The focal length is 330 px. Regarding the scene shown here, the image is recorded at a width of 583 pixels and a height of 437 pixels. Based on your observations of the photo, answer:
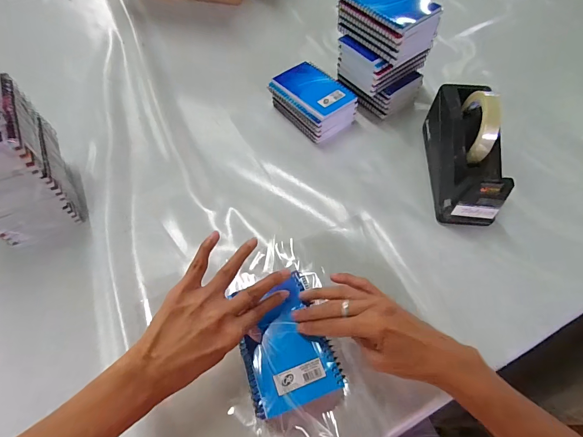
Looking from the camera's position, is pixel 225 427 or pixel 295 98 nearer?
pixel 225 427

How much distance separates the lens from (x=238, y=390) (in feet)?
1.234

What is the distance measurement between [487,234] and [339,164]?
24.2cm

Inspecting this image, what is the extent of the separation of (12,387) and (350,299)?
0.423 metres

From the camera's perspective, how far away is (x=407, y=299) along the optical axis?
431 mm

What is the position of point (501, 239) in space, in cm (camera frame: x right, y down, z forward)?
(30.5, 3.1, 48.0)

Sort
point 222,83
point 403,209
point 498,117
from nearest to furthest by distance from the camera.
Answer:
point 498,117 < point 403,209 < point 222,83

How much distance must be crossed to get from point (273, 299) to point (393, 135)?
39.5 centimetres

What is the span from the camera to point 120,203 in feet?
1.631

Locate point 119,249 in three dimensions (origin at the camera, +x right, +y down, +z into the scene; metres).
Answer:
(-0.239, 0.043, 0.459)

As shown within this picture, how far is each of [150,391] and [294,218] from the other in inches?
11.40

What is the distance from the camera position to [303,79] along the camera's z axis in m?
0.582

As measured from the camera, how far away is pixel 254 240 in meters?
0.348

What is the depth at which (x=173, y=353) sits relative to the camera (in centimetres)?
28.0

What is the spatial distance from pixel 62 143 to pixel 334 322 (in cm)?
54.6

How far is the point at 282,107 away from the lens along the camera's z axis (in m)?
0.599

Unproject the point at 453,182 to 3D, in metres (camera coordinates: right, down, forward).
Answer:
(0.224, -0.050, 0.458)

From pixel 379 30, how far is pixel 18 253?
60.9 centimetres

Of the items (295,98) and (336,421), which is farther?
(295,98)

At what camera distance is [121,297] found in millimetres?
427

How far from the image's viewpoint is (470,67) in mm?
710

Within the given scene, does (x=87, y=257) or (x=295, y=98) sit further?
(x=295, y=98)

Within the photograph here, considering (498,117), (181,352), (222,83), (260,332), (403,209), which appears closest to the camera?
(181,352)
